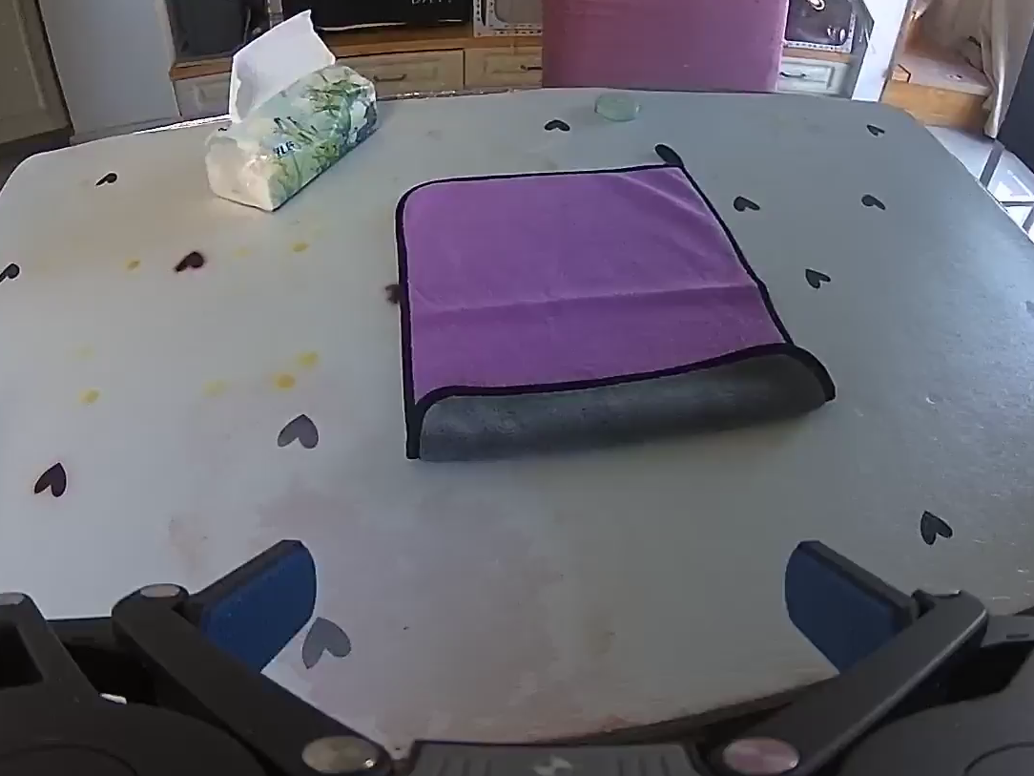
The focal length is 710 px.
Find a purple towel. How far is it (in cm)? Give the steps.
Location: (549, 285)
Edge pixels: (402, 322), (765, 294)
Apparent size = √((765 - 402)² + (322 - 294)²) = 364 px
Real size ≈ 29.3 cm
Depth = focal length × real size / apparent size = 710 × 29.3 / 364 = 57.2 cm
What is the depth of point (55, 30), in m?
1.701
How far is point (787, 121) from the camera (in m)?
0.798
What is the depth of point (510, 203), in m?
0.631
